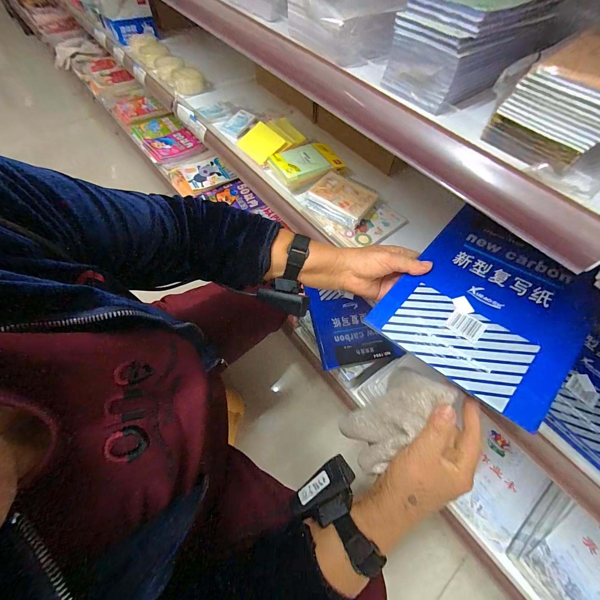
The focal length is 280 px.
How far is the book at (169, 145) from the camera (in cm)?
110.0
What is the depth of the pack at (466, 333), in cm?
32.9
